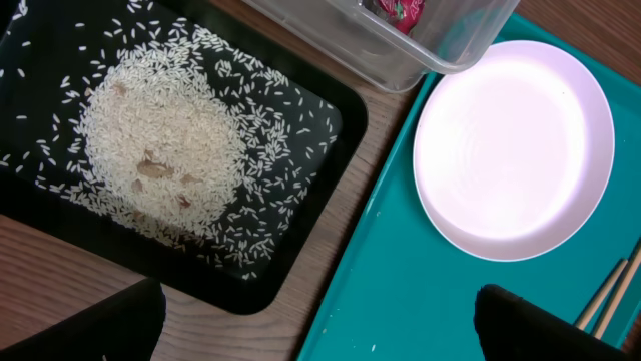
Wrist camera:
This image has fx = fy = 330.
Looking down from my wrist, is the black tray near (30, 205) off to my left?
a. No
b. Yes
b. Yes
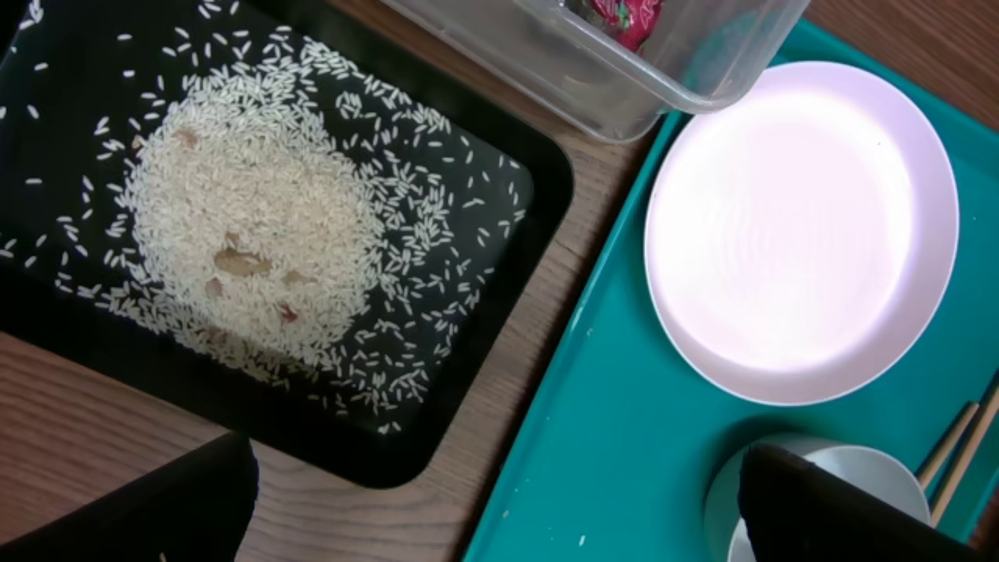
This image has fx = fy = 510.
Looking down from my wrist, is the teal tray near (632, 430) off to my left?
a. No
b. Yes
a. No
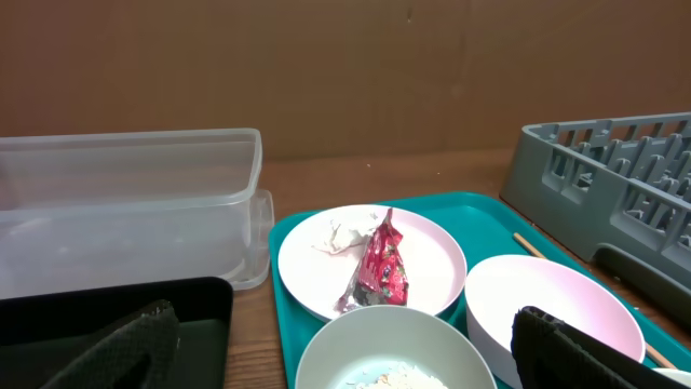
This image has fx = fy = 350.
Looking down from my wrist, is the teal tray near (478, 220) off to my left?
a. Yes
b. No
b. No
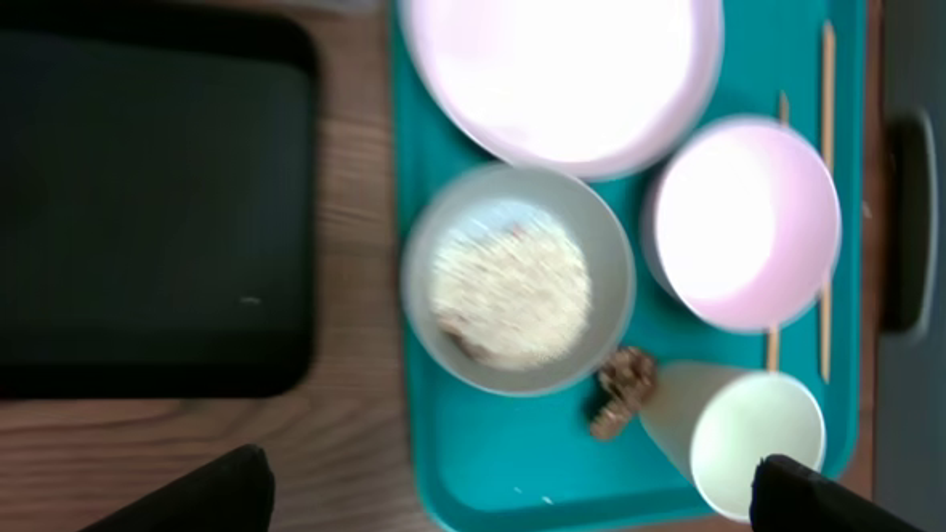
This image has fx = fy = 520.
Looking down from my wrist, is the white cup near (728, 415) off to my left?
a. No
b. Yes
a. No
